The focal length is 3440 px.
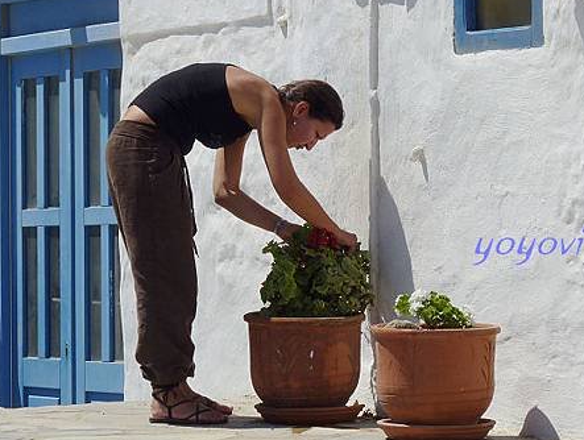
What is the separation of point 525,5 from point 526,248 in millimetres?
1038

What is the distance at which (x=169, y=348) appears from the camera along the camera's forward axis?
13.9 metres

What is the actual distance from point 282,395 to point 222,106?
1.20 m

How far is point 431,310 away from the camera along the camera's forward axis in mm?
12854

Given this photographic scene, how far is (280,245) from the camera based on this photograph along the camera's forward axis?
14279 mm

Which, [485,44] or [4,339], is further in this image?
[4,339]

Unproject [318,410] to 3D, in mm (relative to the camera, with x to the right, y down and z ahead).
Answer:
(106, 766, 13821)

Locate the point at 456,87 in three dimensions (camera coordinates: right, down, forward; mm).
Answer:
(657, -528, 13703)

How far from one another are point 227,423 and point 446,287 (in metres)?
1.09

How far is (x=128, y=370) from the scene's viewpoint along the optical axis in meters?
17.8

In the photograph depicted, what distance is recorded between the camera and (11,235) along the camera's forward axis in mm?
19658

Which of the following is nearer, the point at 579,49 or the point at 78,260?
the point at 579,49

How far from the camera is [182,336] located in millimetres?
14012

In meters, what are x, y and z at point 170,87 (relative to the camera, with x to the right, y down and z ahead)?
(-0.49, -0.54, 13.95)

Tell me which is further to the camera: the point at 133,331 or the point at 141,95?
the point at 133,331

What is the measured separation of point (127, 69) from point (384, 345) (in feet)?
16.4

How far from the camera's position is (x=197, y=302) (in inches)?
618

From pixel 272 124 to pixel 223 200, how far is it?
1.26m

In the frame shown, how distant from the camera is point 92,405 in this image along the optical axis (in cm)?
1553

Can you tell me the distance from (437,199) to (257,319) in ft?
2.90

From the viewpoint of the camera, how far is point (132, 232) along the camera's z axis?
1387 centimetres
